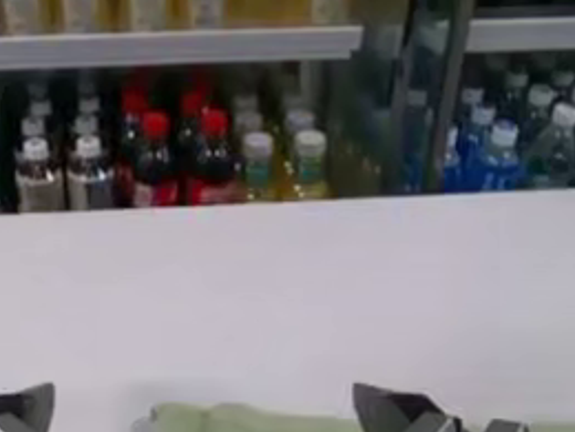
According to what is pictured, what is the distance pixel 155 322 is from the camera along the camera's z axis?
0.30 metres

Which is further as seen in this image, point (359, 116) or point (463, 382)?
point (359, 116)

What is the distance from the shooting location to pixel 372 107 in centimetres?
90.3

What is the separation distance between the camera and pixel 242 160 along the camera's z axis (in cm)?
97.4

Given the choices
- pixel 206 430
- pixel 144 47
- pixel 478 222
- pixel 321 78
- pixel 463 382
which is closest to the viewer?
pixel 206 430

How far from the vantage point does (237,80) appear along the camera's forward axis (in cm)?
110.6

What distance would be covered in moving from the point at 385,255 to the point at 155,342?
0.404 ft

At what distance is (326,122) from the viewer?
106.2 cm

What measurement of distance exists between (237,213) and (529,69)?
0.93m

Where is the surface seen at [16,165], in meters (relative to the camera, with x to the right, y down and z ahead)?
(-0.346, -0.065, 0.892)

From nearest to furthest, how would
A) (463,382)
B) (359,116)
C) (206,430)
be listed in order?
(206,430) → (463,382) → (359,116)

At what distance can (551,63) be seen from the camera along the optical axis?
120.2cm

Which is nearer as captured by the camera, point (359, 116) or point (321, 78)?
point (359, 116)

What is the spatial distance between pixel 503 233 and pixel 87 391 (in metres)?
0.22

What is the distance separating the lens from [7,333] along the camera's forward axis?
0.923 feet

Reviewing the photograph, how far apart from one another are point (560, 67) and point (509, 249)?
938 mm

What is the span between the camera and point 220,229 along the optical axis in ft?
1.19

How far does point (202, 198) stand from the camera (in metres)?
0.94

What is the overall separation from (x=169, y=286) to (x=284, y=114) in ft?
2.49

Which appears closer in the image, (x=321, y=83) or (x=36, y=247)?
(x=36, y=247)

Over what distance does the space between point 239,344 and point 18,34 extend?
64.9 centimetres

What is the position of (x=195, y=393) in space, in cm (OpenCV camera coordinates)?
(-3.4, 6.5, 26.8)

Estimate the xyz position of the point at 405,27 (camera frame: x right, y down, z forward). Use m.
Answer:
(0.124, -0.204, 0.827)
